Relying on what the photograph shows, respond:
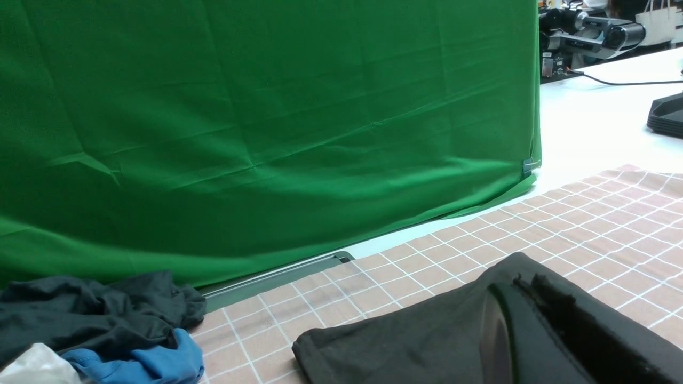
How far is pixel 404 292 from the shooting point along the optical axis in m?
0.624

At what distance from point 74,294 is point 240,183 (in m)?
0.237

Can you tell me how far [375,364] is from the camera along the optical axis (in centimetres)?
50.4

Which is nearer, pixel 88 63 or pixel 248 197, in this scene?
pixel 88 63

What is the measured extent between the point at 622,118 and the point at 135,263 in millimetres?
1215

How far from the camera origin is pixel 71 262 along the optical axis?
0.580 m

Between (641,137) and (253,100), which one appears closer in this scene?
(253,100)

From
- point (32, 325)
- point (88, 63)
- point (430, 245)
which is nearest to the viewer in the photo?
point (32, 325)

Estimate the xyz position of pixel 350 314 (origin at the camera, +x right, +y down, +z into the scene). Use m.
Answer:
(0.010, 0.143, 0.589)

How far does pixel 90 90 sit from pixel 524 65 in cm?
66.3

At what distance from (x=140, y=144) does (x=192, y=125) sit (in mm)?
65

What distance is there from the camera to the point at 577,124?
4.083 feet

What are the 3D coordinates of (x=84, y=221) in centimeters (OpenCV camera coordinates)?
(-31.2, 2.8, 58.4)

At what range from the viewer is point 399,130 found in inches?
29.17

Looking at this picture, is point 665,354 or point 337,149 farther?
point 337,149

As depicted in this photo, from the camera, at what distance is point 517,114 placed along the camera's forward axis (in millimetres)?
852

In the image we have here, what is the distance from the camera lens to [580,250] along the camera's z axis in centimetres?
69.4

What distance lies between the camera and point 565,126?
1.243 meters

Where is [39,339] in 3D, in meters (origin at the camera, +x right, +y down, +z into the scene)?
(-0.278, 0.130, 0.443)

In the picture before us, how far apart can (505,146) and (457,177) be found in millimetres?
123

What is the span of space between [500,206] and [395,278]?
293 mm

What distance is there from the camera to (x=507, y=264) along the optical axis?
0.629 metres

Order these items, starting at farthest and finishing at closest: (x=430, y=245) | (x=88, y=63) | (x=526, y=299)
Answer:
1. (x=430, y=245)
2. (x=88, y=63)
3. (x=526, y=299)
